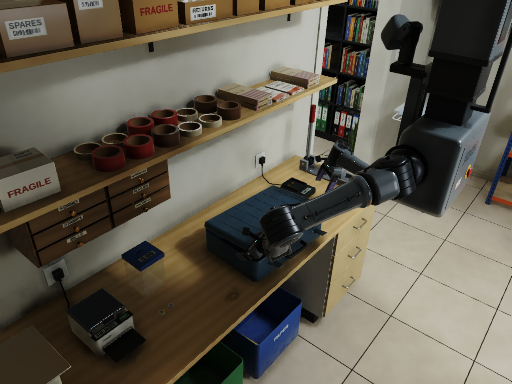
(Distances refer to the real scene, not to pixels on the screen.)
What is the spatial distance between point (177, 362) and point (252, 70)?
1.37 m

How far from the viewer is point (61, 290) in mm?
1665

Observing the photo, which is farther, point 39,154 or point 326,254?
point 326,254

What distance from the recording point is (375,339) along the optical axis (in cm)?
249.7

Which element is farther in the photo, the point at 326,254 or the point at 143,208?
the point at 326,254

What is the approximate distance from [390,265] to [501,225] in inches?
46.33

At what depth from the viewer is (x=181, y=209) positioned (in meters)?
2.05

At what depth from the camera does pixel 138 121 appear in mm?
1621

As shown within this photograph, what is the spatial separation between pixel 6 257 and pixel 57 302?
290 mm

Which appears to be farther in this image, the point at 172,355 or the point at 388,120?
the point at 388,120

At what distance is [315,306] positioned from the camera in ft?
8.22

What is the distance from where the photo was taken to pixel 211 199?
2.21 meters

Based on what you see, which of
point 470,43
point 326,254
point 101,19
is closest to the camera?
point 470,43

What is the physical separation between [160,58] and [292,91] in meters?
0.67

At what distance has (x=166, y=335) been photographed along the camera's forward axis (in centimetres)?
151.0

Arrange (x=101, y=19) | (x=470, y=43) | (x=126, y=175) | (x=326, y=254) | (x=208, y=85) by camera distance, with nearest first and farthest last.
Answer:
(x=470, y=43), (x=101, y=19), (x=126, y=175), (x=208, y=85), (x=326, y=254)

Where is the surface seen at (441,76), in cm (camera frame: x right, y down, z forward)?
(50.7, -31.5, 116.1)

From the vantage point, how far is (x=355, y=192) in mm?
1108

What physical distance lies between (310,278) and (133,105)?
1.40 meters

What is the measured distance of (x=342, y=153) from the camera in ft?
6.04

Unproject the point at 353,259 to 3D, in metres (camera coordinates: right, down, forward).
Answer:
(0.580, 0.401, 2.527)

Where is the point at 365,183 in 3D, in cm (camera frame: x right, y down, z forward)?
(28.6, -2.2, 111.0)

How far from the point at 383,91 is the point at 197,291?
2514 millimetres
